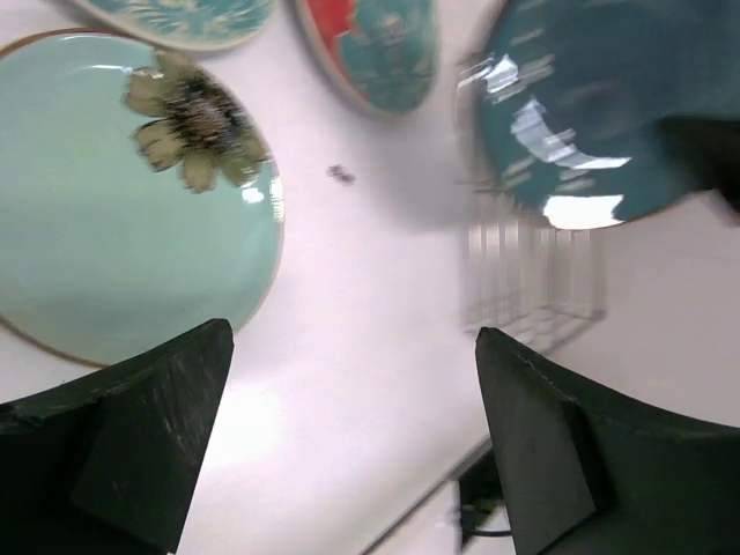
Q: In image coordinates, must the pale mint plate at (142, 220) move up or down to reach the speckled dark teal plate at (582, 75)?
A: up
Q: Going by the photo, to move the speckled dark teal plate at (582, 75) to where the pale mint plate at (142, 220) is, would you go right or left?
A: left
